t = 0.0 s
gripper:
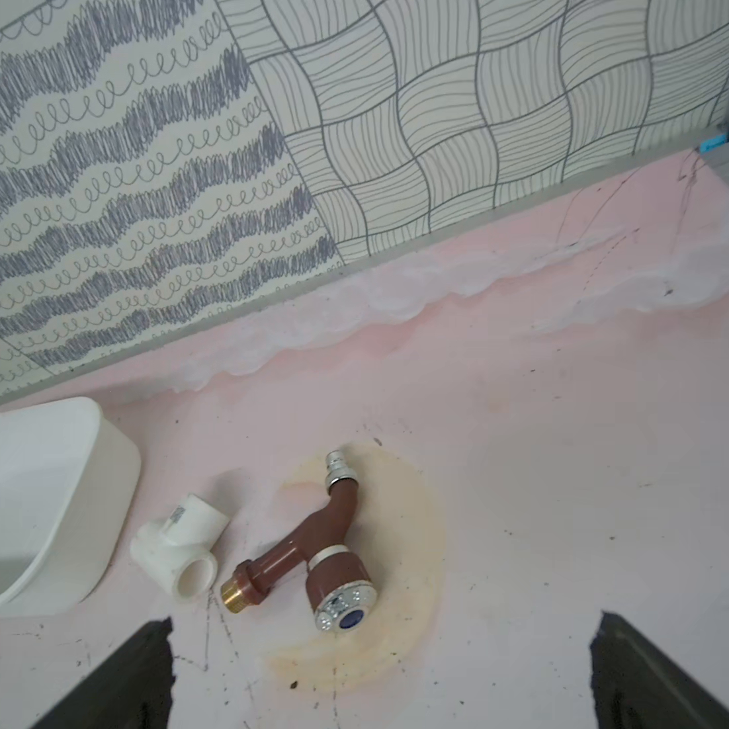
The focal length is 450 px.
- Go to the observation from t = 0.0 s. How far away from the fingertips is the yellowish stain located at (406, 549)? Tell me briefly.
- Close to 0.197 meters.
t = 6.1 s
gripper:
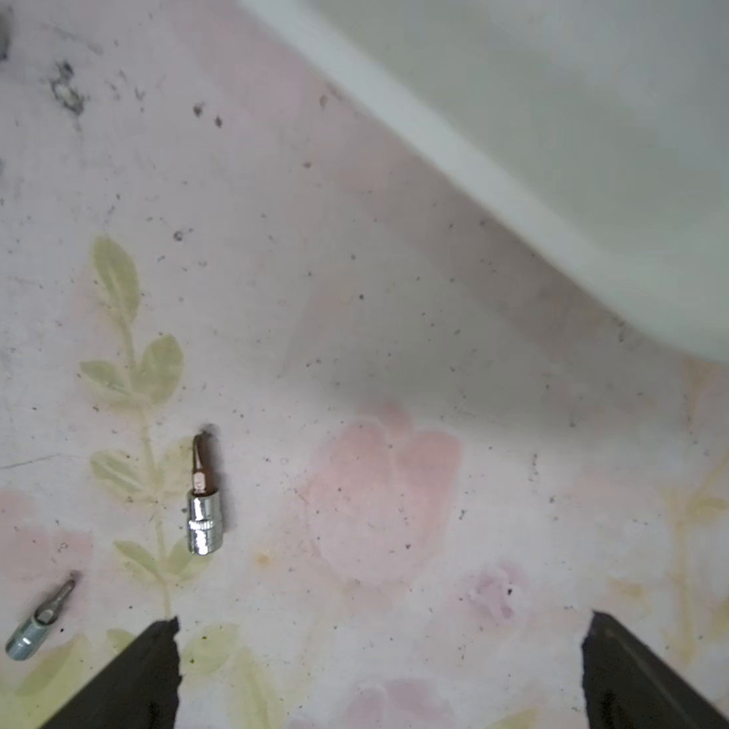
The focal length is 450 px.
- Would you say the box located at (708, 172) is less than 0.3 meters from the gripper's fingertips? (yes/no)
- yes
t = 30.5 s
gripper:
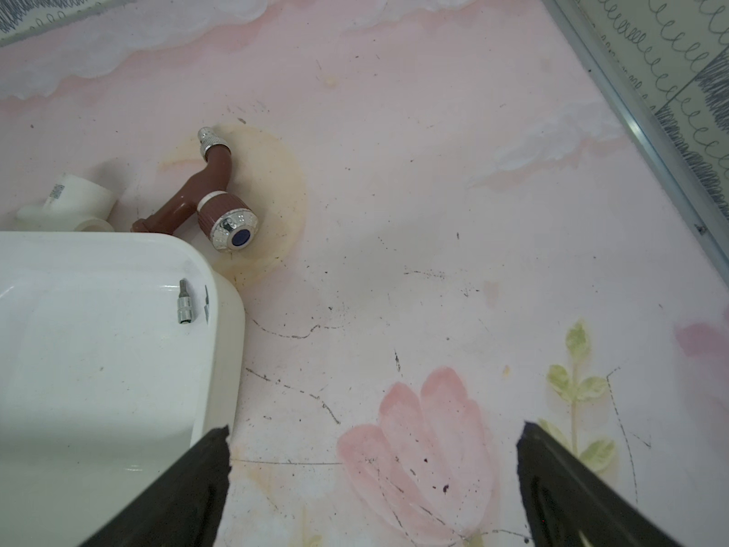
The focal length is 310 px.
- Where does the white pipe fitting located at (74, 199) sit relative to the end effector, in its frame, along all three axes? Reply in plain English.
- Should be 0.233 meters to the left, 0.025 meters up and 0.171 meters forward.
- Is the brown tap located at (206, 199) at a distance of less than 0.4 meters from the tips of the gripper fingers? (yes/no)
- yes
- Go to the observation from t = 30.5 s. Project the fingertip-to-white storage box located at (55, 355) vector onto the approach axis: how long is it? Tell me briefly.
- Close to 0.122 meters.
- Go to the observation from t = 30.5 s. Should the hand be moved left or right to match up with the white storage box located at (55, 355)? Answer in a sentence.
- The answer is left.
